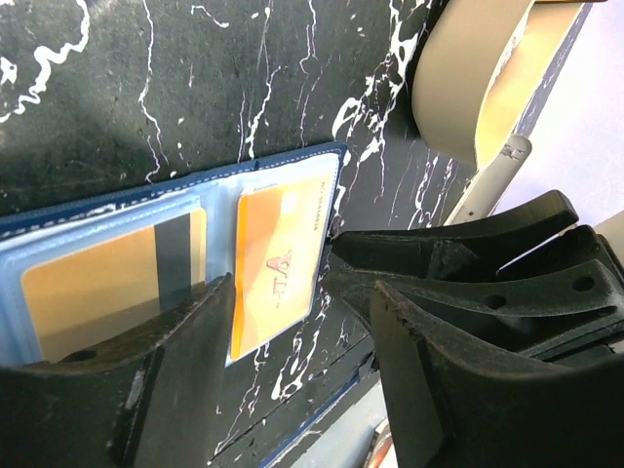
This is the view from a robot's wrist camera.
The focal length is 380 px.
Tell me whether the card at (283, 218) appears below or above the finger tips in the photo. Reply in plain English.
In the photo, the card at (283, 218) is above the finger tips.
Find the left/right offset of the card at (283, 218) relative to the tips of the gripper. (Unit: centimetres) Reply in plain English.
Seen from the wrist camera, the card at (283, 218) is offset from the fingertips by 0.8 cm to the left.
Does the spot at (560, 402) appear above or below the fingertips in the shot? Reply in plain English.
The spot at (560, 402) appears below the fingertips in the shot.
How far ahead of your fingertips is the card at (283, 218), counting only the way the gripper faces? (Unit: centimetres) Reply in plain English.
The axial distance from the jaws to the card at (283, 218) is 2.8 cm.
